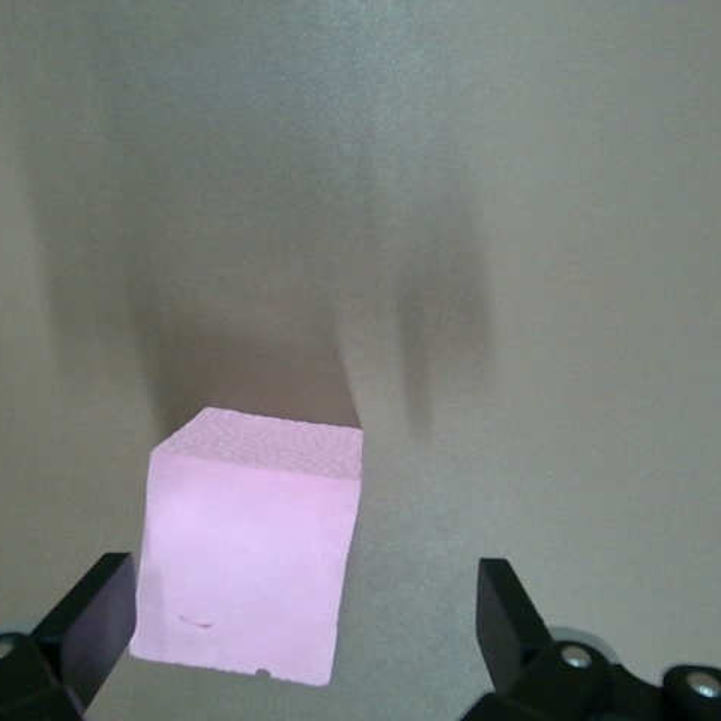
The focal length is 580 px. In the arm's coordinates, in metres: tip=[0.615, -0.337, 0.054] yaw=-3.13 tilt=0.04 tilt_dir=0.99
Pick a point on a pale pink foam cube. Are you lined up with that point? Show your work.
Pale pink foam cube: pixel (253, 564)
Where the gripper would land: (307, 587)
Offset right in the image ≈ -0.016 m
Offset up in the image ≈ 0.007 m
Image right, in the arm's axes = (cos(yaw), sin(yaw)) = (cos(-3.13), sin(-3.13)) = (-1.000, -0.012)
Image up, in the arm's axes = (-sin(yaw), cos(yaw)) = (0.012, -1.000)
Move = offset right · image right + offset up · image up = -0.016 · (-1.000, -0.012) + 0.007 · (0.012, -1.000) = (0.016, -0.007) m
New position = tip + move = (0.615, -0.337) + (0.016, -0.007) = (0.631, -0.344) m
Length of the move = √(0.016² + (-0.007)²) = 0.017 m
Lined up (within 0.02 m)? 0.017 < 0.02, so yes
